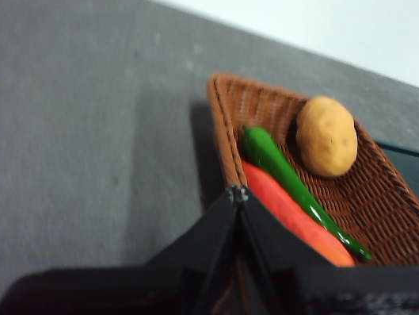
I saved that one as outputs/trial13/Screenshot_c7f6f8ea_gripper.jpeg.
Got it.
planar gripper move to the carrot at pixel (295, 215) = 4.4 cm right / 9.3 cm down
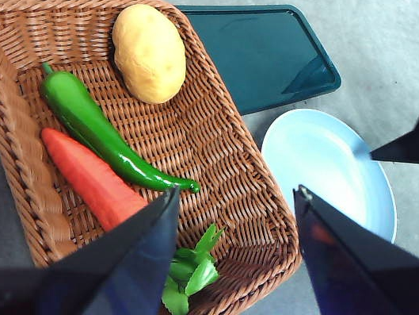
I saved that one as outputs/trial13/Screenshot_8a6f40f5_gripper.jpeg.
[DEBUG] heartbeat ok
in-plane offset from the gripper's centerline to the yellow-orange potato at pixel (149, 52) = 8.0 cm left / 1.9 cm up
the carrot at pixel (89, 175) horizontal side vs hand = left
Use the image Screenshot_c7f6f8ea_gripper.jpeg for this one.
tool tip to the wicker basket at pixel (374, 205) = 27.4 cm
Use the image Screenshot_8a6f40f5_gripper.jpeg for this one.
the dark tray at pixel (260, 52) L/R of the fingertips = right
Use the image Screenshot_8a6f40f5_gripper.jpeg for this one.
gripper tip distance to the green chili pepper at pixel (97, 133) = 21.0 cm
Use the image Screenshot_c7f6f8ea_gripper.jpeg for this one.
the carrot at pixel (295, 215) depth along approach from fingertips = 13.3 cm
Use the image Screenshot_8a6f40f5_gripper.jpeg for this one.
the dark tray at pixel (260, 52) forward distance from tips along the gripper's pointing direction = 40.4 cm
